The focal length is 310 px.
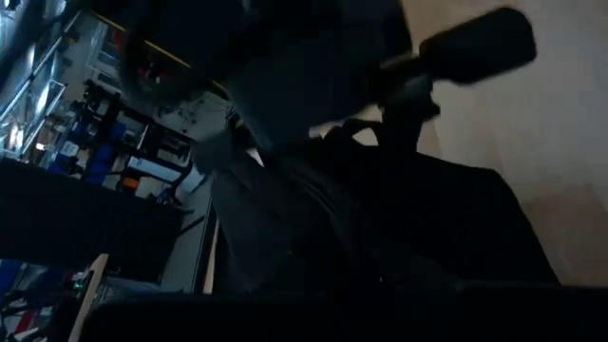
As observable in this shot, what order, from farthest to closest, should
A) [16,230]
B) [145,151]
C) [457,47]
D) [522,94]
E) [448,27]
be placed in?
[145,151], [16,230], [448,27], [522,94], [457,47]

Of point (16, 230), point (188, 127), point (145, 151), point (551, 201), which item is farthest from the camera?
point (188, 127)

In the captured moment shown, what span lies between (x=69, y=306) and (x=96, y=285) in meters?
0.31

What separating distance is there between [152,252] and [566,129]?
3778 millimetres

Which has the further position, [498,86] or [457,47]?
[498,86]

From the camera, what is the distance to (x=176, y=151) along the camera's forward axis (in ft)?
11.82

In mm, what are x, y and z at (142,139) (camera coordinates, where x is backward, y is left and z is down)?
(-3362, 1804, -381)

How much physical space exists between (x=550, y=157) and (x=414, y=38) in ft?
0.76

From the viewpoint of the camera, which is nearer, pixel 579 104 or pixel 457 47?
pixel 457 47

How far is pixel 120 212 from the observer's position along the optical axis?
10.651ft

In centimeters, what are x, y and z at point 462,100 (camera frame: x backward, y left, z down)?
(-29.4, -15.0, -7.1)

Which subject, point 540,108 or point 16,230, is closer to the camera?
point 540,108

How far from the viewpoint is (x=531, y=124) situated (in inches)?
9.34

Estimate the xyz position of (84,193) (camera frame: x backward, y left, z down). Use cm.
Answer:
(-306.5, 223.6, 19.6)

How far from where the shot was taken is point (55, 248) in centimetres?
281.0

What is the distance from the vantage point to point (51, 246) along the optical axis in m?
2.79

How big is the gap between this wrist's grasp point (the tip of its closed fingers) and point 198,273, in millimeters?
535

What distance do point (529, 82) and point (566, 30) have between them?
0.05 meters

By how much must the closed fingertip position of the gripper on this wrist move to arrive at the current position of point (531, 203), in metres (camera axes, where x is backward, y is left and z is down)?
(-0.108, -0.151, 0.002)

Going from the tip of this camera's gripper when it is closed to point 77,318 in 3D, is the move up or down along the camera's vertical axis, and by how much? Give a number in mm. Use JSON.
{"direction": "down", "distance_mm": 924}

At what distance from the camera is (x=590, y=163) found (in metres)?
0.20

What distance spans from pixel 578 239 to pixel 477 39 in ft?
0.48

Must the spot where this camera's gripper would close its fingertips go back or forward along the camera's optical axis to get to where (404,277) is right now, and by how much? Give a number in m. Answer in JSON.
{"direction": "back", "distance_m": 0.048}

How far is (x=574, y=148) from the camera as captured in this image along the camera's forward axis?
210 millimetres

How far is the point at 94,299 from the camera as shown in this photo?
6.769 ft

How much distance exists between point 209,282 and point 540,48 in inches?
21.94

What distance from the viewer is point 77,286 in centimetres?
225.2
